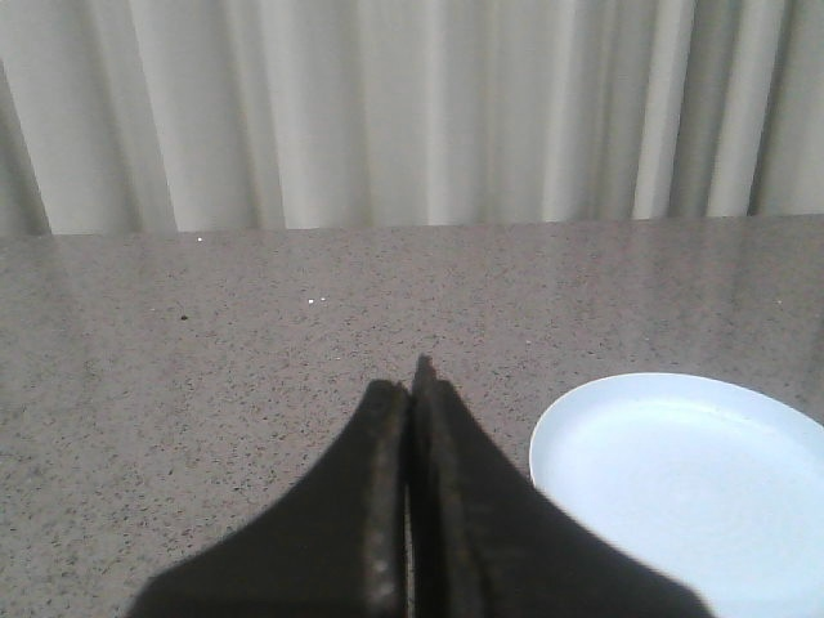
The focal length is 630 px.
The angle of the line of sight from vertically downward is 61°.
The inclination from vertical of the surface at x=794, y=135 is 0°.
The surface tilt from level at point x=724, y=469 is 1°.
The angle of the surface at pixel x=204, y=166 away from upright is 1°.
